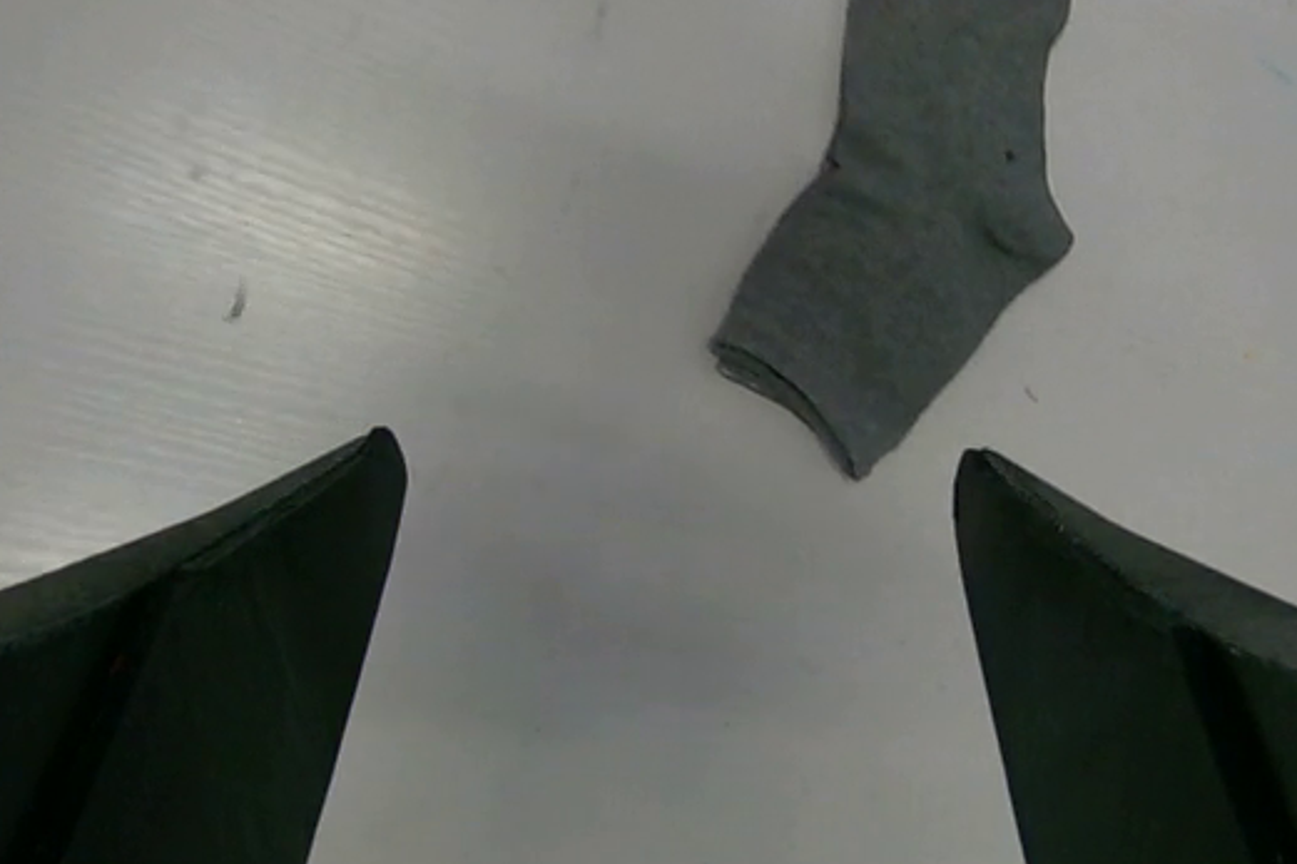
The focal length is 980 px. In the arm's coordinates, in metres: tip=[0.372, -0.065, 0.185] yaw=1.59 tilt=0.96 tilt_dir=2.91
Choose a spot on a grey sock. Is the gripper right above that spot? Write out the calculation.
Grey sock: pixel (927, 220)
Going straight down, the gripper lands at: (512, 420)
Offset right in the picture ≈ 0.143 m
Offset up in the picture ≈ 0.072 m
Picture right, in the arm's axes = (cos(yaw), sin(yaw)) = (cos(1.59), sin(1.59)) = (-0.019, 1.000)
Picture up, in the arm's axes = (-sin(yaw), cos(yaw)) = (-1.000, -0.019)
Move = offset right × picture right + offset up × picture up = 0.143 × (-0.019, 1.000) + 0.072 × (-1.000, -0.019) = (-0.075, 0.142) m
Target = tip + move = (0.372, -0.065) + (-0.075, 0.142) = (0.297, 0.077) m
Distance to move = √((-0.075)² + 0.142²) = 0.161 m
Lined up (within 0.02 m)? 0.161 ≥ 0.02, so no
